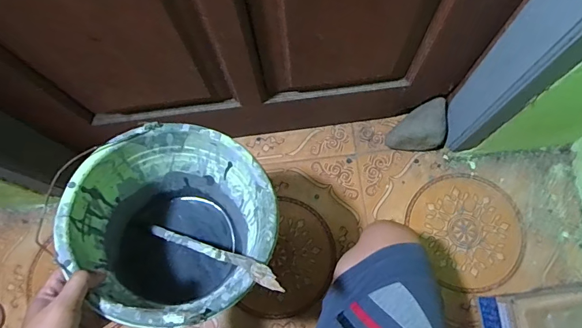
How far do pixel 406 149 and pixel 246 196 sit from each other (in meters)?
0.438

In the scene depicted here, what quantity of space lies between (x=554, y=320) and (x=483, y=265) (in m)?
0.240

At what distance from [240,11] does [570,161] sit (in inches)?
30.70

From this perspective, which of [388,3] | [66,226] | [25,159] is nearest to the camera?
[66,226]

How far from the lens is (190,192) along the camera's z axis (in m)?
0.627

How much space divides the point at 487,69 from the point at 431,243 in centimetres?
36.8

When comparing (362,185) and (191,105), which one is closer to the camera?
(191,105)

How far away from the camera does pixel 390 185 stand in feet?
2.865

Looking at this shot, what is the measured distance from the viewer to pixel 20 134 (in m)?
0.756

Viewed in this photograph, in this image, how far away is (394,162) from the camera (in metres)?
0.887

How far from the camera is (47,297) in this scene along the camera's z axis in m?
0.410

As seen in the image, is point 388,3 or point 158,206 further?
point 158,206

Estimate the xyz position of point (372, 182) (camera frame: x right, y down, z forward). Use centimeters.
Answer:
(18.1, 4.1, 87.8)

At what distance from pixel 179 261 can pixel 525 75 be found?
57.2 cm

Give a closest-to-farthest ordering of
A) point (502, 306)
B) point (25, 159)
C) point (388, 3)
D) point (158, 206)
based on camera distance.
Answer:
point (388, 3) < point (158, 206) < point (502, 306) < point (25, 159)

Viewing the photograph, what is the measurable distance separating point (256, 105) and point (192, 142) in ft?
0.795

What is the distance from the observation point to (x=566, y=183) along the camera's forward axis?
33.55 inches

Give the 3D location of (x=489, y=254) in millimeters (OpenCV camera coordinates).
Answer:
(415, 188, 821)

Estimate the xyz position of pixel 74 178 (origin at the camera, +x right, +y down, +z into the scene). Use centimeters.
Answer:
(-25.4, 1.7, 47.6)

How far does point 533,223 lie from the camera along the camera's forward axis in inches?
32.74

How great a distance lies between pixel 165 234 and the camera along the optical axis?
573mm

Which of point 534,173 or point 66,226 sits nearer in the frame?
point 66,226

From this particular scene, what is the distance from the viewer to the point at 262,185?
0.512m
